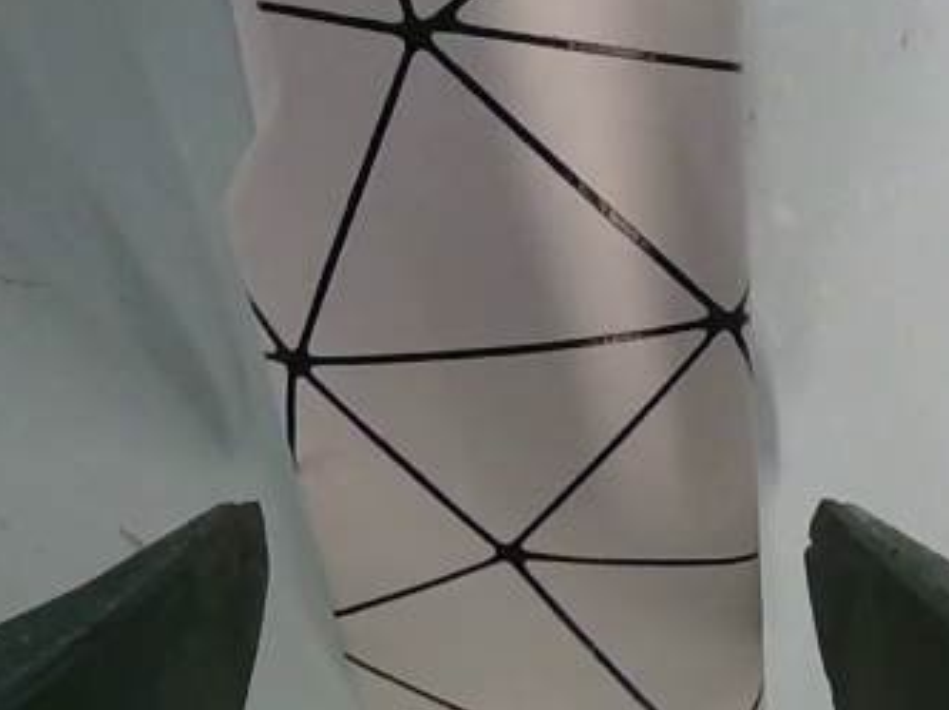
Input: Please check if the fingers are aligned to the case within 1 inch. Return a boolean.
Output: False
